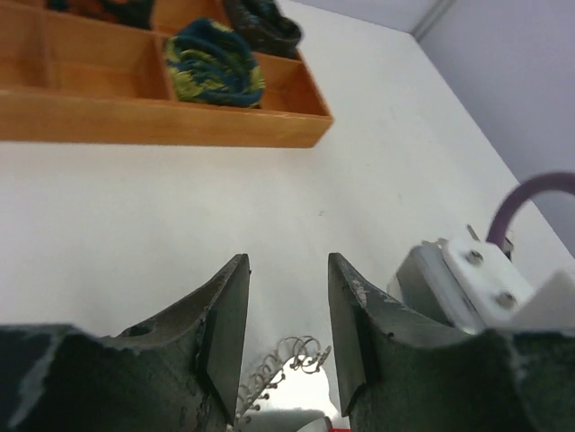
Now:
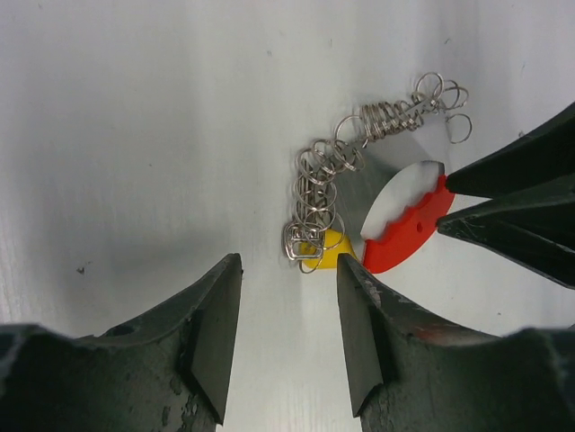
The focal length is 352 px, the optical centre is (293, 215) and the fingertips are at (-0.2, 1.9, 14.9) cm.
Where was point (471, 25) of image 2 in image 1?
[336, 195]
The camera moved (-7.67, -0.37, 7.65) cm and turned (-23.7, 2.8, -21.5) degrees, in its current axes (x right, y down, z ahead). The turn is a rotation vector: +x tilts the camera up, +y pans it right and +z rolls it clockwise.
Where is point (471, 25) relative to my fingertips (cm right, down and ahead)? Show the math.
Match in image 1: (336, 195)
Lens distortion: small
Corrected for the turn = (336, 195) rotated by (23.7, -2.8, 21.5) degrees = (356, 57)
Shift in x = 356 - 471 = -115 px
Pixels from centre = 356 - 293 = 63 px
Depth = (focal length · move right - pixels from centre · move ahead) / shift = (352 · (-7.67) - 63 · 7.65) / (-115) = (-2699.84 - 481.95) / (-115) = -3181.79 / (-115) = 27.7 cm
Right of the camera ≈ 14.2 cm
Down from the camera ≈ -15.1 cm
From the fingertips = (right, down, depth) - fingertips = (14.2, -15.1, 27.7) - (-0.2, 1.9, 14.9) = (14.4, -17.0, 12.8) cm
Between the fingers? no
